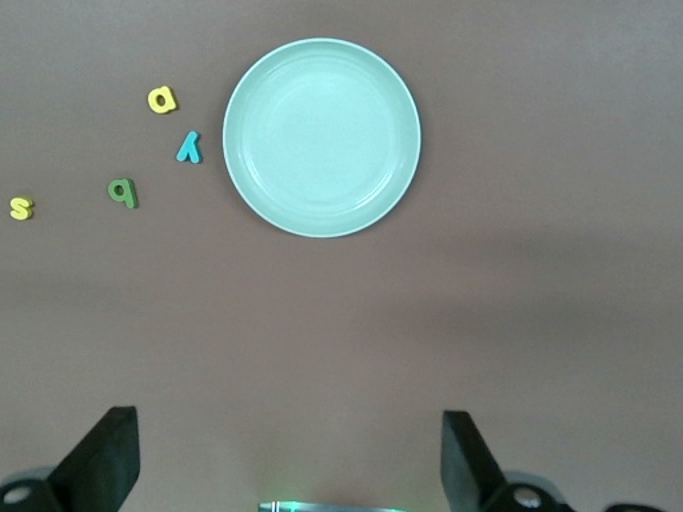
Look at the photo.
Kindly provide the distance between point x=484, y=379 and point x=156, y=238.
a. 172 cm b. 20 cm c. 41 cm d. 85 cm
c. 41 cm
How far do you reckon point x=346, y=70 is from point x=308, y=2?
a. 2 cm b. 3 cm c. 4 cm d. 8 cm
d. 8 cm
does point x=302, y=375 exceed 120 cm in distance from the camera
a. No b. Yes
a. No
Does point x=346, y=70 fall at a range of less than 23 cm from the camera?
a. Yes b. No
b. No
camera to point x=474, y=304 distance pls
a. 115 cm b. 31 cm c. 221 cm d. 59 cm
d. 59 cm
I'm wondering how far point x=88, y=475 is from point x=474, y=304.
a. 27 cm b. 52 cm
b. 52 cm
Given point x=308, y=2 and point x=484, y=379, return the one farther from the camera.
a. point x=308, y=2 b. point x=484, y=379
b. point x=484, y=379
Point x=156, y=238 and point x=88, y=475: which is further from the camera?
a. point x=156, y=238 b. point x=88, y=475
a. point x=156, y=238
